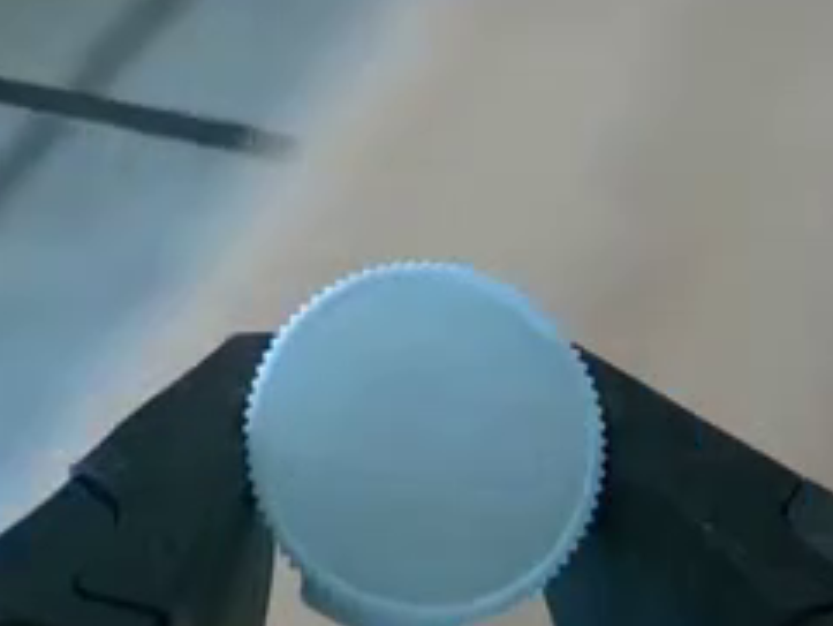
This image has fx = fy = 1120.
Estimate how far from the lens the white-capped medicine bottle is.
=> Its depth is about 8.0 centimeters.
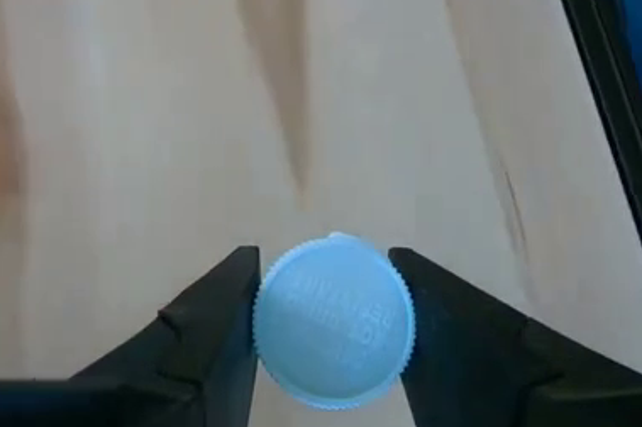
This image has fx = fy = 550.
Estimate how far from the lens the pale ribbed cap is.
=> Its depth is about 8.5 centimeters.
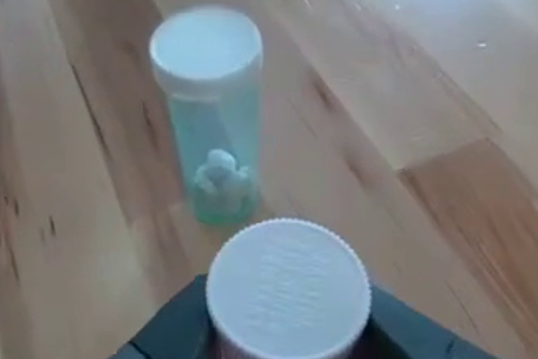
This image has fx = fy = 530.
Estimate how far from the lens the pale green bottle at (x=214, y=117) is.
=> Its depth is about 12.8 centimeters.
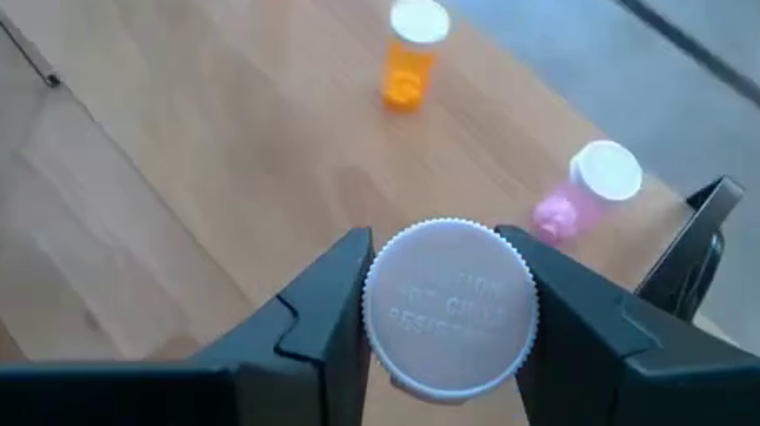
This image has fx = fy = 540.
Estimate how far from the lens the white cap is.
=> Its depth is about 7.9 centimeters.
